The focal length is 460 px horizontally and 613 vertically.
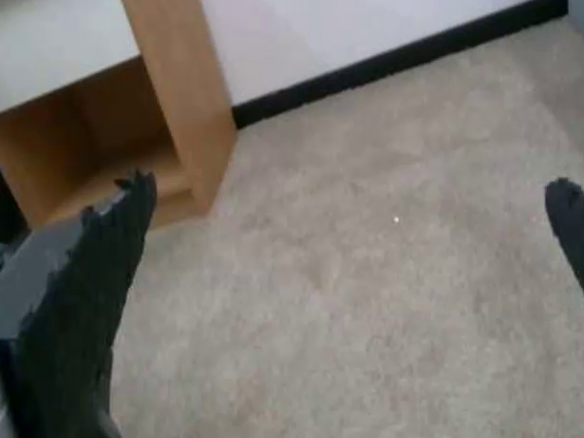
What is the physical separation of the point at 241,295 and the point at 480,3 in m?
0.754

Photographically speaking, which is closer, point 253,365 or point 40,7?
point 253,365

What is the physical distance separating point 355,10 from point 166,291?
0.649 meters

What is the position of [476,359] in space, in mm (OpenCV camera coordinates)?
(209, 119, 522)

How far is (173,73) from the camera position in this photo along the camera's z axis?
36.86 inches

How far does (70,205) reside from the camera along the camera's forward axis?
1082 millimetres

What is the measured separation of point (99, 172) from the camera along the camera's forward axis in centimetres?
117.3

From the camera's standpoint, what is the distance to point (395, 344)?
0.578 meters

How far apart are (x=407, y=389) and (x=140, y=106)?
0.946 meters

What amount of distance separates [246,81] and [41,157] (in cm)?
49.8

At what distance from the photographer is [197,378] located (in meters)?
0.661

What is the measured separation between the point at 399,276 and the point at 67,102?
940 millimetres

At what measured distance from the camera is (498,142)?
787mm

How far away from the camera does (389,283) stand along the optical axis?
653 millimetres

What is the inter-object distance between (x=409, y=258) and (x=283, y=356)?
8.25 inches

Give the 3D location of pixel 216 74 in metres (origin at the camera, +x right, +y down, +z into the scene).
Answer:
(-0.185, -0.269, 1.140)

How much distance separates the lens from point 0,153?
38.16 inches

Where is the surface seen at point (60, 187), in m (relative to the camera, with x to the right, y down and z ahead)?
(-0.552, -0.057, 1.117)

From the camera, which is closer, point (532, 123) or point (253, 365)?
point (253, 365)

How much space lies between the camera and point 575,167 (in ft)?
2.208

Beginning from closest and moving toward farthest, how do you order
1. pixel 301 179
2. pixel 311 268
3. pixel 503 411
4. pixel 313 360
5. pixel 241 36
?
pixel 503 411 → pixel 313 360 → pixel 311 268 → pixel 301 179 → pixel 241 36

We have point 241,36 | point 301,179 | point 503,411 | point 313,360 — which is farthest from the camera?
point 241,36

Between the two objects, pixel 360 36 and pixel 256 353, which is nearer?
pixel 256 353
